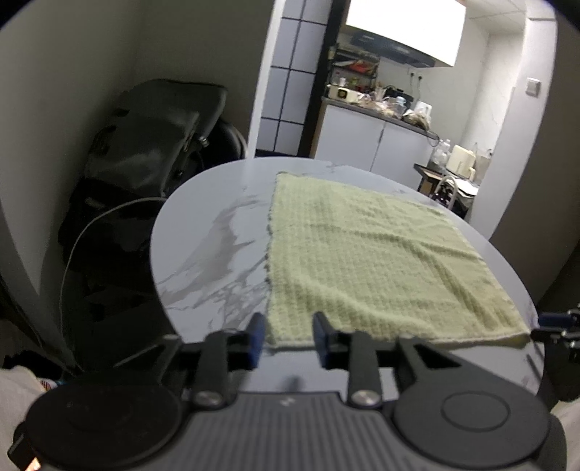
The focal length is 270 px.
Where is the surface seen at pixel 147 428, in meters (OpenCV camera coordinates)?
(-0.031, 0.038, 0.044)

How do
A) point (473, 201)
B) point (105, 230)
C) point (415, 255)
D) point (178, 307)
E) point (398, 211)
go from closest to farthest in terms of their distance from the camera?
point (178, 307)
point (415, 255)
point (398, 211)
point (105, 230)
point (473, 201)

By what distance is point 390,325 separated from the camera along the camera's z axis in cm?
20.5

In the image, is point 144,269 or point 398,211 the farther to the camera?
point 144,269

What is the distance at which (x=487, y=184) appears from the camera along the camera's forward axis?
1.037 meters

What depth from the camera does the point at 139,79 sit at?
67.3 cm

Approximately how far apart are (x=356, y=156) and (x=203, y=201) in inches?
77.12

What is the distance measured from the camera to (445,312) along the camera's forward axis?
0.236m

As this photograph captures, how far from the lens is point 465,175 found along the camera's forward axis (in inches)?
71.97

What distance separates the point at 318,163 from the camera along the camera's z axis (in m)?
0.530

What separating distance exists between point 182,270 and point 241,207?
134mm

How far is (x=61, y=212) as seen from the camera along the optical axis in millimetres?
543

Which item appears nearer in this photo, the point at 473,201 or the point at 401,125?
the point at 473,201

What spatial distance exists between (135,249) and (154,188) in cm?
16.9

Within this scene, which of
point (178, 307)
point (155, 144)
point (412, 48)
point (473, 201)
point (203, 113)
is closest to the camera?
point (178, 307)

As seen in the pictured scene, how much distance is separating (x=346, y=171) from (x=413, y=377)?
1.706 ft

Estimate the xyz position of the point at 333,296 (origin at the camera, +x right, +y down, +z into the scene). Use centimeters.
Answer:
(3.9, 3.4, 22.1)

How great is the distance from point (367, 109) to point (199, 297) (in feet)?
6.745

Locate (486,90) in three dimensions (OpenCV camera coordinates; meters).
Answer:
(1.947, -1.632, 1.682)

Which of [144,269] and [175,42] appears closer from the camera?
[144,269]

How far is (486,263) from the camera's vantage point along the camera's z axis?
348 millimetres

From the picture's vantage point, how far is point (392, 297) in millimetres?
238

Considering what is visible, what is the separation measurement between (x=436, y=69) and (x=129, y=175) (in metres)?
2.731
